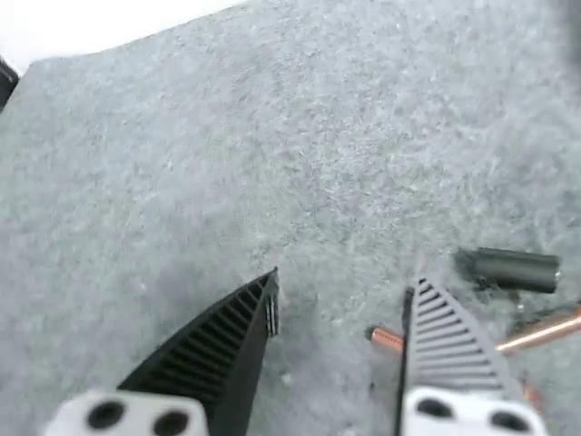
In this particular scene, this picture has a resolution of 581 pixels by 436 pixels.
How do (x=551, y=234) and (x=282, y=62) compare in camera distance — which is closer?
(x=551, y=234)

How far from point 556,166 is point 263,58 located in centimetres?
24.3

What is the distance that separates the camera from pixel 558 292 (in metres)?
0.187

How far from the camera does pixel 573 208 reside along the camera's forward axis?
0.668 feet

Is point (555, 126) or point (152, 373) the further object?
point (555, 126)

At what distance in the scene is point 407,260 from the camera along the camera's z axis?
0.716 ft

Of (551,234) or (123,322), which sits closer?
(551,234)

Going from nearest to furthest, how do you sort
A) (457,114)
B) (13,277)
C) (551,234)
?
(551,234)
(457,114)
(13,277)

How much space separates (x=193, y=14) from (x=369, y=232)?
34.7cm

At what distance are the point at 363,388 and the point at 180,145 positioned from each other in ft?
0.764

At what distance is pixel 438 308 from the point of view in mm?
104

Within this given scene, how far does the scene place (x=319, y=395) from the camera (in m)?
0.198

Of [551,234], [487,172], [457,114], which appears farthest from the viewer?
[457,114]

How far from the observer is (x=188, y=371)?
0.295 feet

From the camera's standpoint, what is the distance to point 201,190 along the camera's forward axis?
298 mm

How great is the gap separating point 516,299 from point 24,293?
322 millimetres

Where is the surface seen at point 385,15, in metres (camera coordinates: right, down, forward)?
(0.077, -0.163, 0.333)

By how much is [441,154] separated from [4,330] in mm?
319

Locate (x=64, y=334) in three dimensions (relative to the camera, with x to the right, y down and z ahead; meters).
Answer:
(-0.148, 0.077, 0.270)

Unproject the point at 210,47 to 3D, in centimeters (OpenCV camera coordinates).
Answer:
(-7.8, -16.4, 39.8)

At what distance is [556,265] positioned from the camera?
0.183m

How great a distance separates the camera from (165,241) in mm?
283

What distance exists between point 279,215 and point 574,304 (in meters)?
0.160
